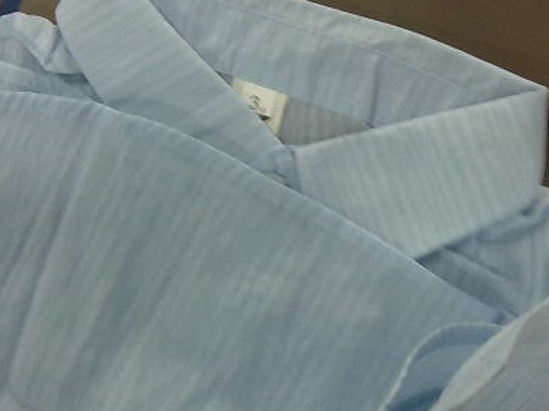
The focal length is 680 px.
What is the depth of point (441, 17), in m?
0.286
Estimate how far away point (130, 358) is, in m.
0.301
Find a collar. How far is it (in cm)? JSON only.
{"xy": [447, 160], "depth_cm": 28.2}
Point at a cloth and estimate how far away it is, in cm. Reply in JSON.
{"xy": [130, 269], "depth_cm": 30.2}
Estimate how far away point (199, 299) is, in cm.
29.8
